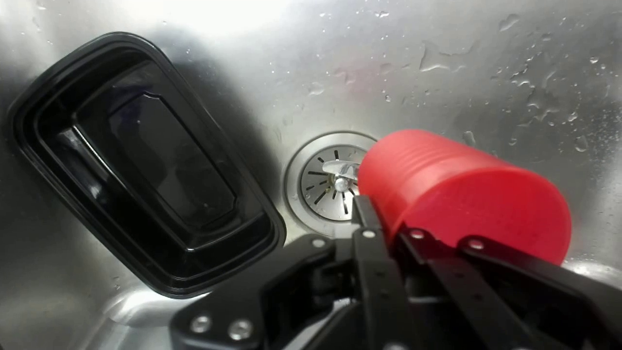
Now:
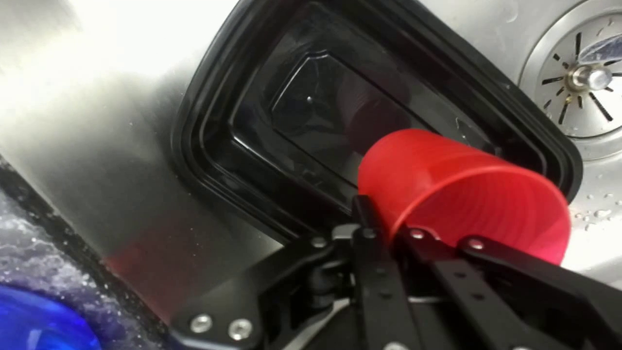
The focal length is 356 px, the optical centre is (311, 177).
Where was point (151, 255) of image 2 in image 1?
out of view
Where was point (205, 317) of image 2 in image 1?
on the gripper
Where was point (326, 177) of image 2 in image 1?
[139, 182]
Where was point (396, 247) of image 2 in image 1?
on the gripper
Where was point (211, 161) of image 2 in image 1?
[39, 139]
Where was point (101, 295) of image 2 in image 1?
out of view
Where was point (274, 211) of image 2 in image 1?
[78, 192]
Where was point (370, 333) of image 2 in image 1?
on the gripper
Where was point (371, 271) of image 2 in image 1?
on the gripper
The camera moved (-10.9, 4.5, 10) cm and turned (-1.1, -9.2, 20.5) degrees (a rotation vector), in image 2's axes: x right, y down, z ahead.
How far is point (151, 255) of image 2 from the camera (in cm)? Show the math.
Match in image 1: out of view, so can't triangulate
Estimated depth ≈ 17.0 cm
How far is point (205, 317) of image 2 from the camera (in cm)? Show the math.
Match in image 1: it moves with the camera, so can't triangulate
Estimated depth ≈ 8.6 cm
